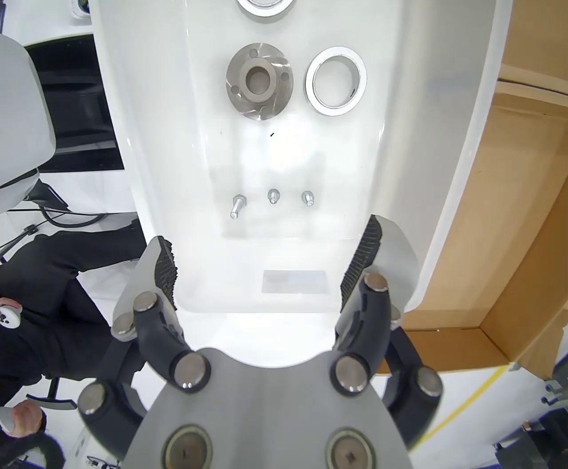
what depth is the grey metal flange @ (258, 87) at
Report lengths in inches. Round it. ~7 in
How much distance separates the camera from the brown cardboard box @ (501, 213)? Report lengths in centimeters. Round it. ~22 cm
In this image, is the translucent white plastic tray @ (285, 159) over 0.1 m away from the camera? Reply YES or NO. YES
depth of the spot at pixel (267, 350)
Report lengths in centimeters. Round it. ~36 cm
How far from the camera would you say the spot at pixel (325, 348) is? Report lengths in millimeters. ~347 mm
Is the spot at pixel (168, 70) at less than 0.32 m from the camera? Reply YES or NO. YES
